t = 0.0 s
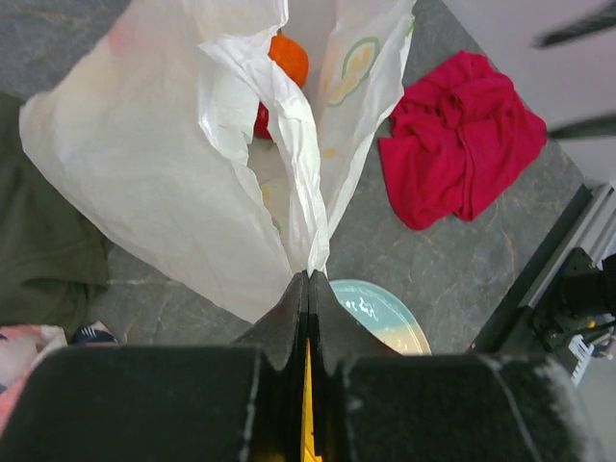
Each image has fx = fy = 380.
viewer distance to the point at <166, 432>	3 centimetres
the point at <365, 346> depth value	8 centimetres
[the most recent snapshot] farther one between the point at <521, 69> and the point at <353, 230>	the point at <521, 69>
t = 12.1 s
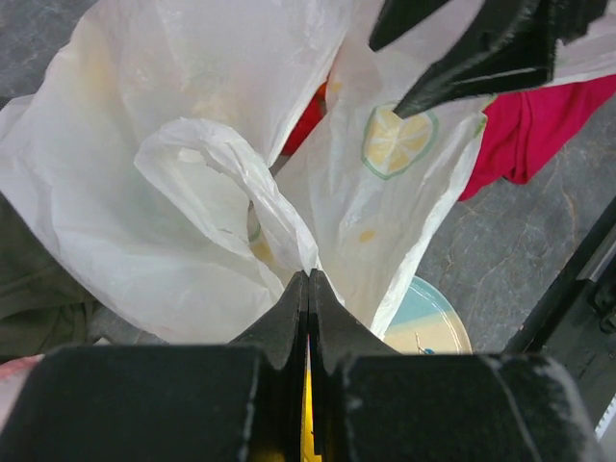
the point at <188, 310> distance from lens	23 centimetres
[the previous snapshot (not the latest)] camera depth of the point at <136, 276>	37 centimetres
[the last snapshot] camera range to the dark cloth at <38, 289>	27 centimetres
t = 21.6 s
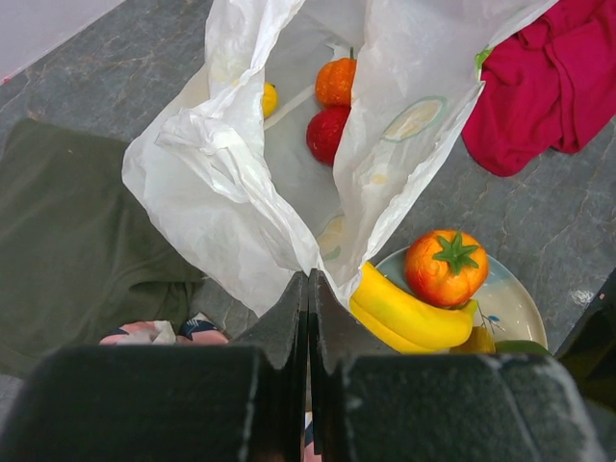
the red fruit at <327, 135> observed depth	40 centimetres
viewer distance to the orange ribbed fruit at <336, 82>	42 centimetres
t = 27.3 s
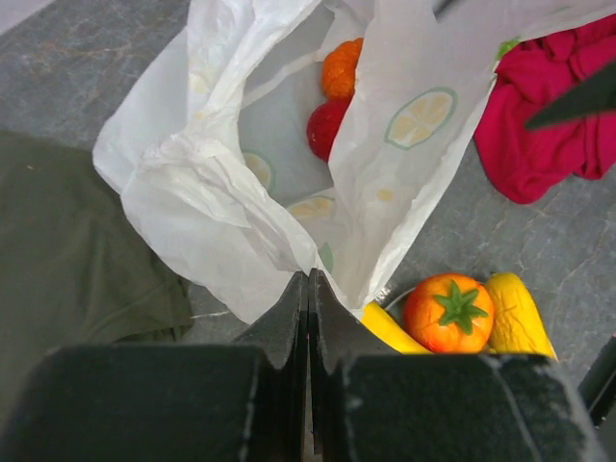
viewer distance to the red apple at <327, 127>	36 centimetres
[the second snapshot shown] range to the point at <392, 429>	3 centimetres
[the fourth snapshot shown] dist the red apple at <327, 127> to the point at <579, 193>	31 centimetres
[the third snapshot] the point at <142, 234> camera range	39 centimetres
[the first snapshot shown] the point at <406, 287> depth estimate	49 centimetres
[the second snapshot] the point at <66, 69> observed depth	29 centimetres
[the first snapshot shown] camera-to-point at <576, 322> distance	56 centimetres
